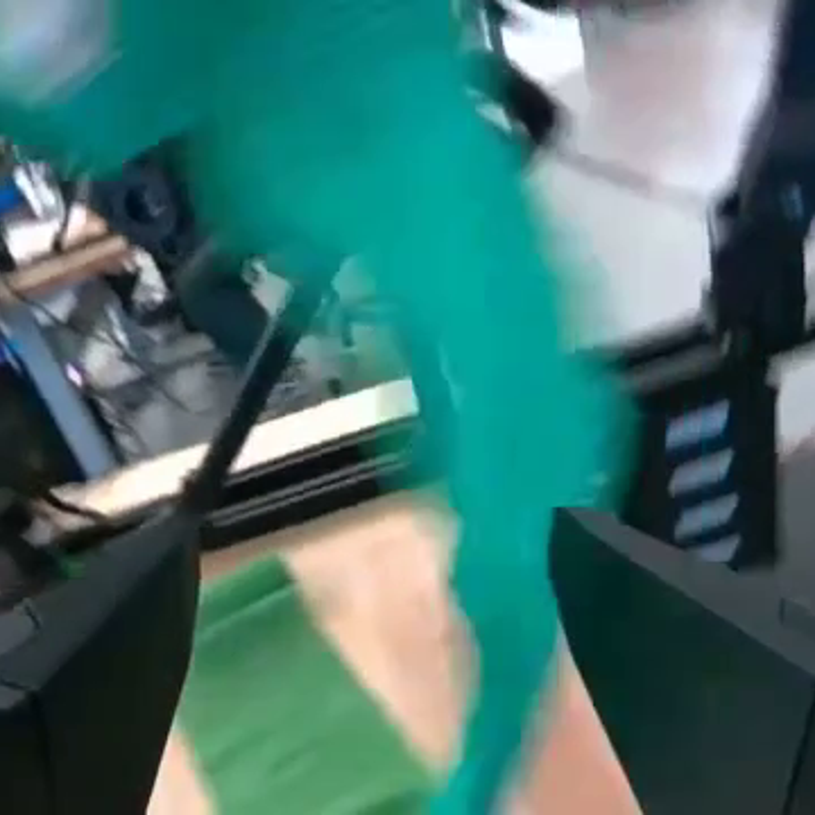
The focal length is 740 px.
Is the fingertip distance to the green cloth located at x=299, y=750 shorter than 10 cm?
no
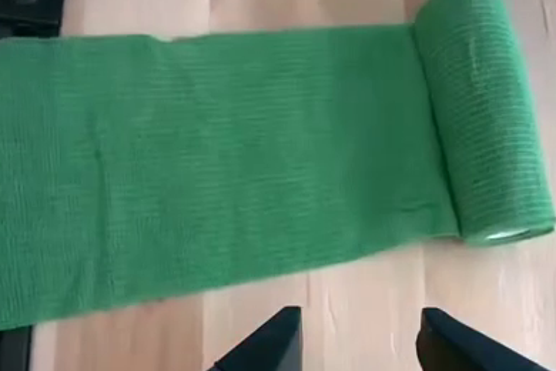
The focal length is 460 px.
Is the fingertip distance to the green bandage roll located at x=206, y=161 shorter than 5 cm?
no
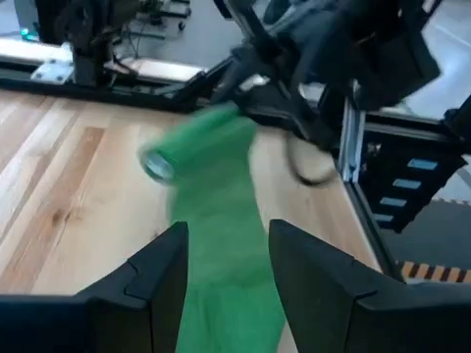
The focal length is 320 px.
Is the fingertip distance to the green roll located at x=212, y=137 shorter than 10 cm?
no
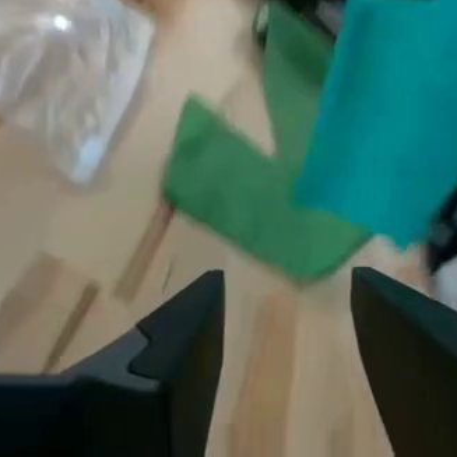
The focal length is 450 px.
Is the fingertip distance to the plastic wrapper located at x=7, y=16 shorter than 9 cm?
no
